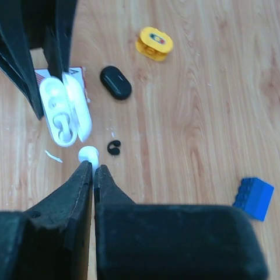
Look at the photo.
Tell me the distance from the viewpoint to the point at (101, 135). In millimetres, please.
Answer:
423
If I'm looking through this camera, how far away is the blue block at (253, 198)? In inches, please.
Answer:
17.7
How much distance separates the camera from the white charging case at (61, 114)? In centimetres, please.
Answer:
22.9
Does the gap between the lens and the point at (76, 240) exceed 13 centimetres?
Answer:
No
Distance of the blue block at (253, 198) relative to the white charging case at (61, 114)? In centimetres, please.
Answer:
36.4
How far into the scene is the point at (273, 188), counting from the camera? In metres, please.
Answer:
0.464
